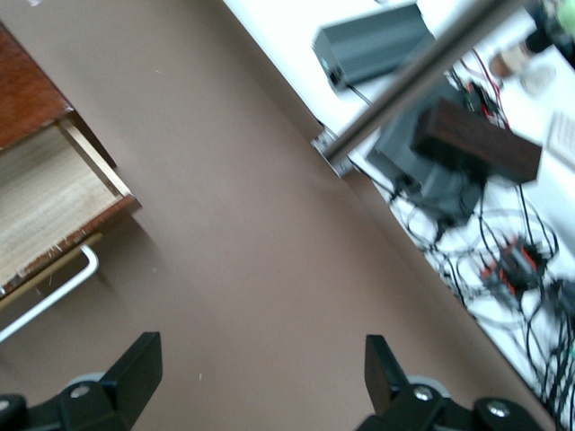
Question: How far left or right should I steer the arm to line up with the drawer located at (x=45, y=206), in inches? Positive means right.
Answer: -11.7

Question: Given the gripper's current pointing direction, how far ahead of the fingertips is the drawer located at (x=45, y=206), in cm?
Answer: 28.2

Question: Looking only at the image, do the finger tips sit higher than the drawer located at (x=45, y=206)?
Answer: no

